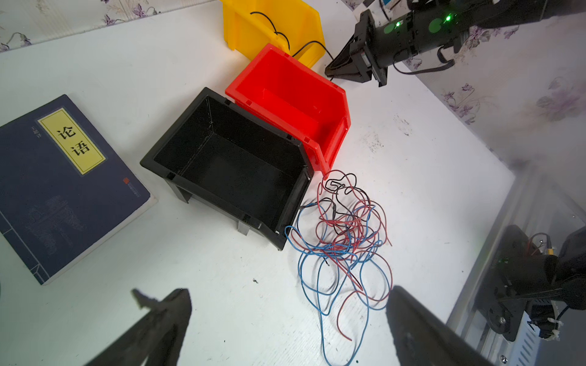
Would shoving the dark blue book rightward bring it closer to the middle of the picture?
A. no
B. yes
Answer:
B.
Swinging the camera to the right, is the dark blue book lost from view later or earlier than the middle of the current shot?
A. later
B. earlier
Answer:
B.
